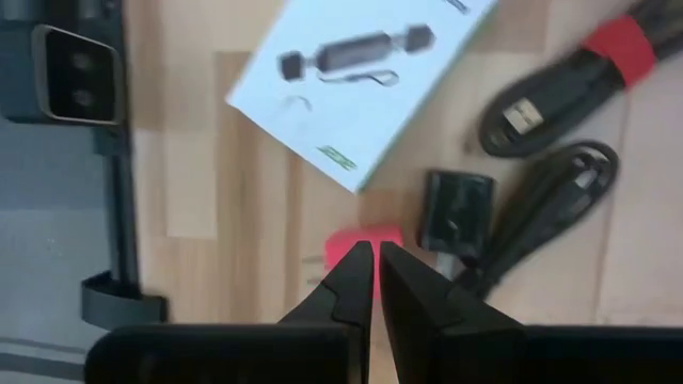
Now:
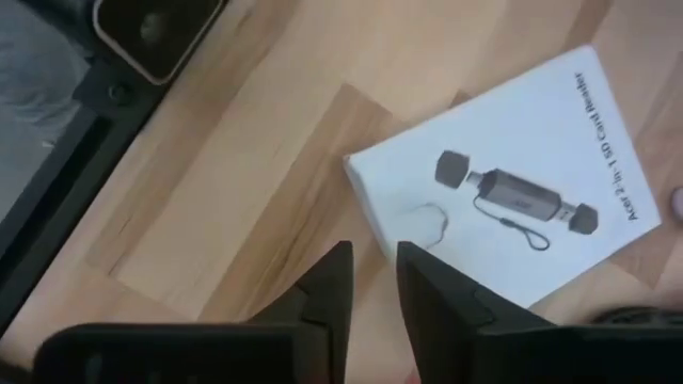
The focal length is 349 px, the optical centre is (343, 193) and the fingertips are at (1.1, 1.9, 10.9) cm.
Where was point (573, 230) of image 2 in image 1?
[413, 53]
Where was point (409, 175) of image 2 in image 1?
[269, 88]
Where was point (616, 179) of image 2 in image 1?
out of view
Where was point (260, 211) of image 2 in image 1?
[214, 164]
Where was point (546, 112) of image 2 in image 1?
out of view
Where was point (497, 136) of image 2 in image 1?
[313, 21]
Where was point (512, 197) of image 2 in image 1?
[346, 58]
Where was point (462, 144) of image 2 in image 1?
[294, 42]
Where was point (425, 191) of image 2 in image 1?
[282, 91]
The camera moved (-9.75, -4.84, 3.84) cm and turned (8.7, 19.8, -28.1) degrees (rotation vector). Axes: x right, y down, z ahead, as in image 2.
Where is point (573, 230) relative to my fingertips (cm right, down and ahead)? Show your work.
In image 1: (413, 53)
Lens distortion: small
Without the rotation = (413, 53) rotated by (-8.7, -19.8, 28.1) degrees = (336, 131)
Parallax in x = 336 - 573 = -237 px
Pixels from centre = 336 - 343 = -7 px
Depth = (focal length * move right - pixels from centre * move ahead) / parallax = (349 * (-9.75) - (-7) * 3.84) / (-237) = (-3402.75 - (-26.88)) / (-237) = -3375.87 / (-237) = 14.2 cm
Right of the camera = (x - centre x) * depth / focal length = (573 - 343) * 14.2 / 349 = 9.4 cm
Down from the camera = (y - centre y) * depth / focal length = (230 - 193) * 14.2 / 349 = 1.5 cm
Offset = (right, down, depth) - fingertips = (9.4, 1.5, 14.2) - (1.1, 1.9, 10.9) = (8.3, -0.4, 3.3) cm
Would the fingertips close on that exact spot? no
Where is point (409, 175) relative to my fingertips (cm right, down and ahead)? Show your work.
In image 1: (269, 88)
Lens distortion: small
Without the rotation = (269, 88) rotated by (-8.7, -19.8, 28.1) degrees = (192, 79)
Parallax in x = 192 - 409 = -217 px
Pixels from centre = 192 - 343 = -151 px
Depth = (focal length * move right - pixels from centre * move ahead) / parallax = (349 * (-9.75) - (-151) * 3.84) / (-217) = (-3402.75 - (-579.84)) / (-217) = -2822.91 / (-217) = 13.0 cm
Right of the camera = (x - centre x) * depth / focal length = (409 - 343) * 13.0 / 349 = 2.5 cm
Down from the camera = (y - centre y) * depth / focal length = (175 - 193) * 13.0 / 349 = -0.7 cm
Offset = (right, down, depth) - fingertips = (2.5, -0.7, 13.0) - (1.1, 1.9, 10.9) = (1.4, -2.6, 2.1) cm
Would the fingertips close on that exact spot? no
